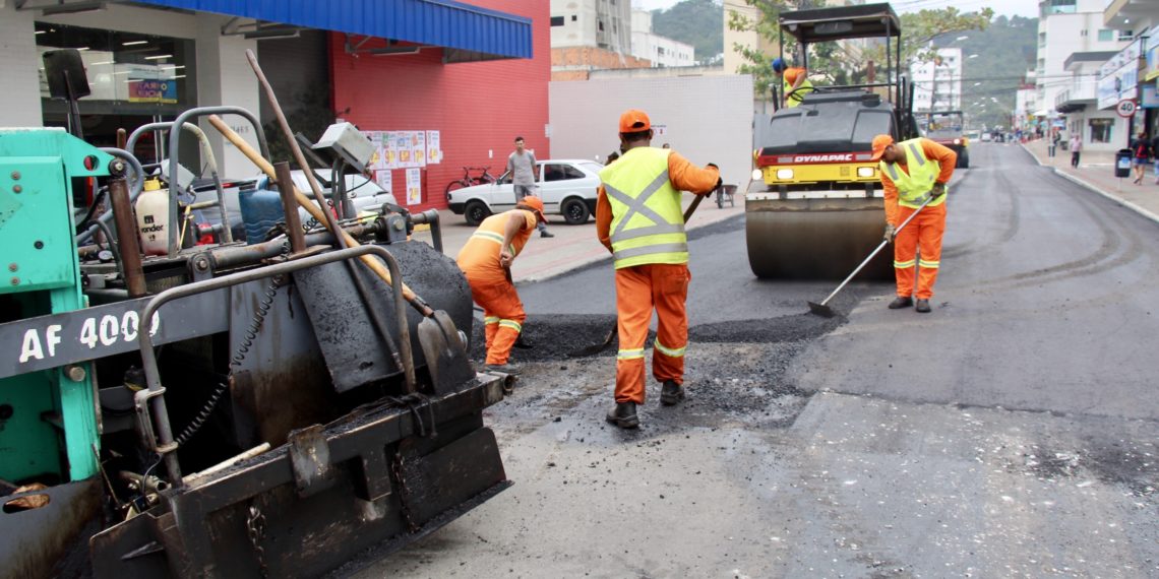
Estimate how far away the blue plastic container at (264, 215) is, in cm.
425.0
